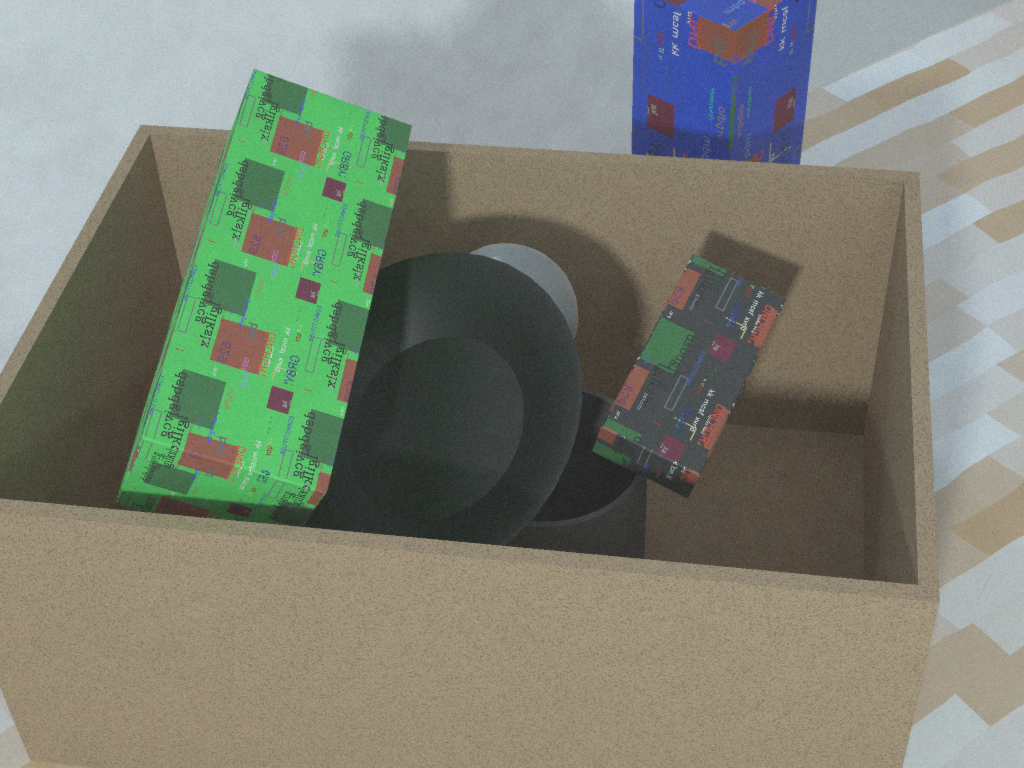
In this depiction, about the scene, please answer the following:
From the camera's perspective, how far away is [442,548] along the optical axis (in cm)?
59.9

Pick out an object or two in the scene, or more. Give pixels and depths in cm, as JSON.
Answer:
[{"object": "box", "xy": [688, 376], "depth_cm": 70.5}]

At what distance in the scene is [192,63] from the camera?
4.015ft

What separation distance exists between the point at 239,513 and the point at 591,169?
25.1 centimetres

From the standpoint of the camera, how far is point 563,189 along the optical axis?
2.591ft

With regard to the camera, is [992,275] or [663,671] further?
[992,275]

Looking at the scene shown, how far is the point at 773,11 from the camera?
0.815 meters

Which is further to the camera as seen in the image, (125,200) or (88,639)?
(125,200)

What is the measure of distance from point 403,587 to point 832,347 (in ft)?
1.030

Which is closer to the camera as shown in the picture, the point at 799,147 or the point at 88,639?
the point at 88,639

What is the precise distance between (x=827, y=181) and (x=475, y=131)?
2.314 ft

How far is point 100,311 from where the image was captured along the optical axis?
0.761m

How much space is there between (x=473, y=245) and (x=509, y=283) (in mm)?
127

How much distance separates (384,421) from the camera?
71.8cm

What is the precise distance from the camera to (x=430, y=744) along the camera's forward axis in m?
0.682

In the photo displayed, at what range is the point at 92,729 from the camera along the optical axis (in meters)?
0.714

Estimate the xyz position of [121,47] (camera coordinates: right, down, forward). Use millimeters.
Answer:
(-283, -244, 1181)

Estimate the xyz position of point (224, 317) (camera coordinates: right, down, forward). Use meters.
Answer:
(-0.112, -0.026, 0.634)
